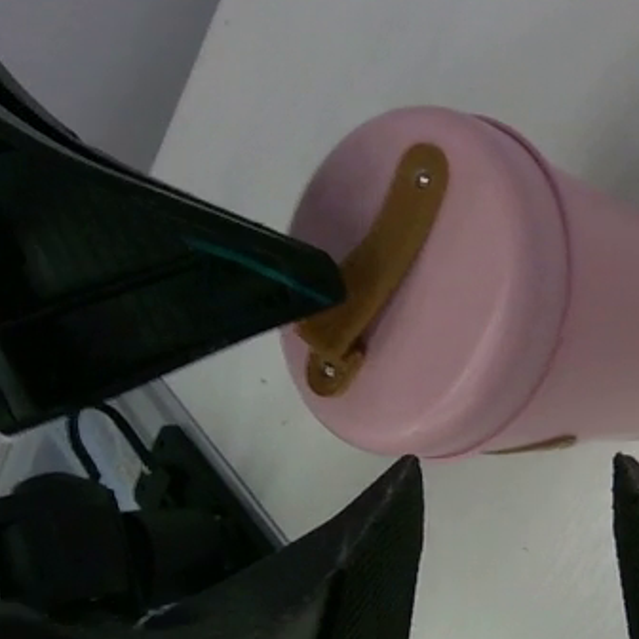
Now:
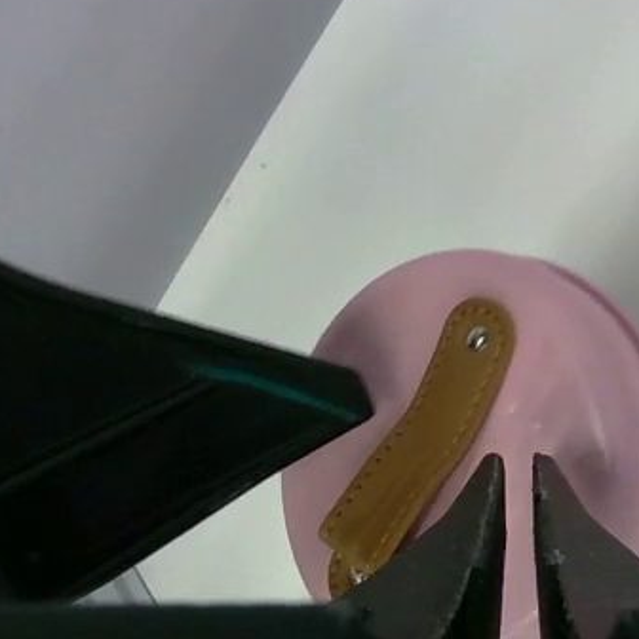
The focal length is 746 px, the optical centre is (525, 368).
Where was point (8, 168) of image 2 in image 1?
[19, 39]
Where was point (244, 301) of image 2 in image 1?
[219, 131]
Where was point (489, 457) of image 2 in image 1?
on the gripper
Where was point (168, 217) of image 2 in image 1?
[159, 85]
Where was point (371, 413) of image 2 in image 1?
moved
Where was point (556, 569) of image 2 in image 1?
on the gripper
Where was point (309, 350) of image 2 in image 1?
[269, 157]
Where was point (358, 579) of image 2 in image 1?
on the gripper
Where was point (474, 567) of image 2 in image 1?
on the gripper
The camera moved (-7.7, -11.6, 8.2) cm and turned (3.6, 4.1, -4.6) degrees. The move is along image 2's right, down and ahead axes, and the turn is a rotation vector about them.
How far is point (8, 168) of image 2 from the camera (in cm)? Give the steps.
Match in image 1: (19, 39)
Lens distortion: too large to triangulate
Depth ≈ 43.7 cm
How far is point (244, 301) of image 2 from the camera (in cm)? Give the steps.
Match in image 1: (219, 131)
Lens distortion: small
Corrected for the turn = (219, 131) rotated by (-3.6, -4.1, 4.6) degrees = (180, 149)
Shift in y = 149 − 301 = -152 px
Pixels from centre = 149 − 368 = -219 px
Depth = (focal length × move down − pixels from centre × move ahead) / shift = (746 × (-11.6) − (-219) × 8.2) / (-152) = (-8653.6 − (-1795.8)) / (-152) = -6857.8 / (-152) = 45.1 cm
